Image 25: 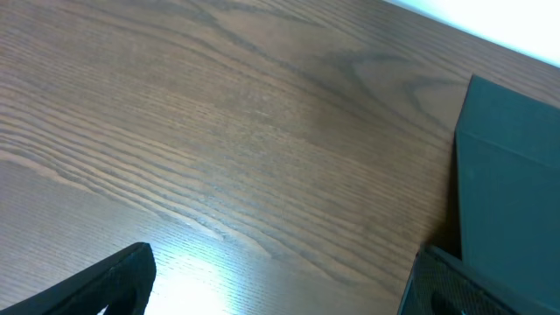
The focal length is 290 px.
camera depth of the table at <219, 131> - 33.9 centimetres
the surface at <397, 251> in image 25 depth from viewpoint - 33.8 centimetres
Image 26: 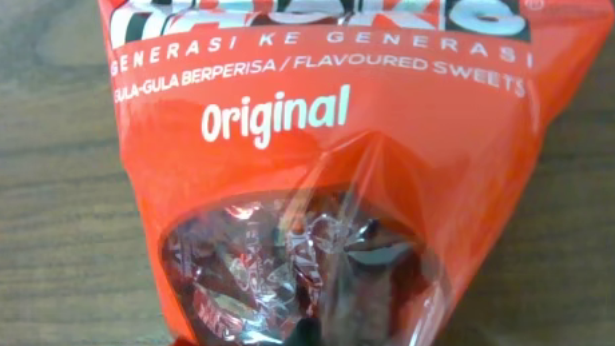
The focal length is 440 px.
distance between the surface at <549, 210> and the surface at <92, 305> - 14.0 centimetres
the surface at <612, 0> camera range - 10.0 centimetres
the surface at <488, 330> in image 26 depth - 10.4 centimetres
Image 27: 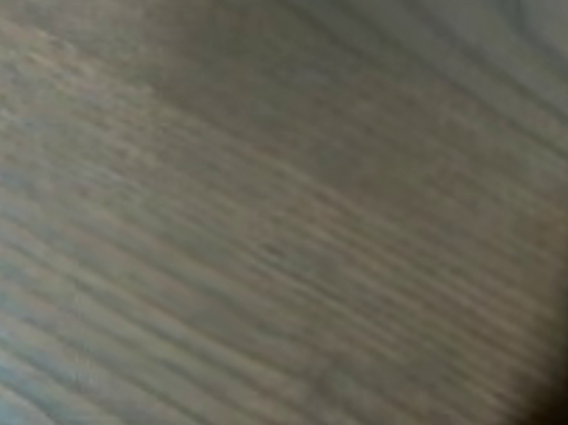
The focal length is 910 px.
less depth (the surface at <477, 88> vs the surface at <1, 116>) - the surface at <1, 116>
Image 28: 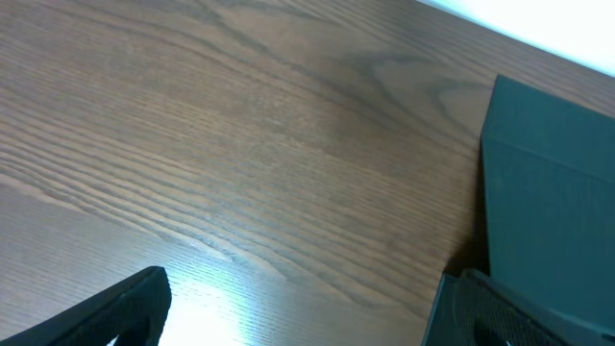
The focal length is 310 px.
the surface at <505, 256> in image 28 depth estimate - 28.3 centimetres
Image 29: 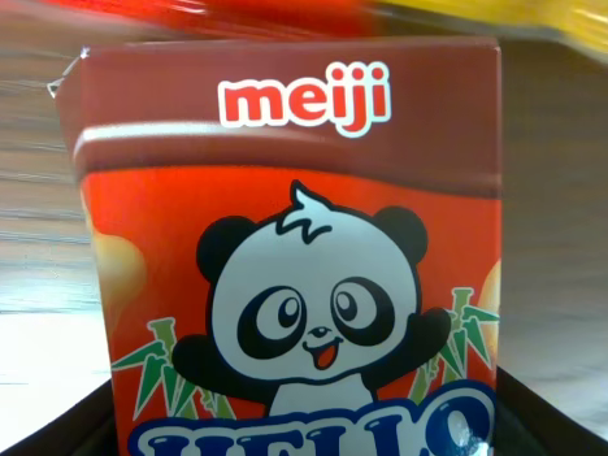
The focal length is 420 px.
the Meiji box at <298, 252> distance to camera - 6.1 centimetres
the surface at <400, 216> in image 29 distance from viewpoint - 6.1 centimetres
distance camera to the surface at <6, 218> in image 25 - 31.6 centimetres
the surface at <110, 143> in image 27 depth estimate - 33.0 centimetres
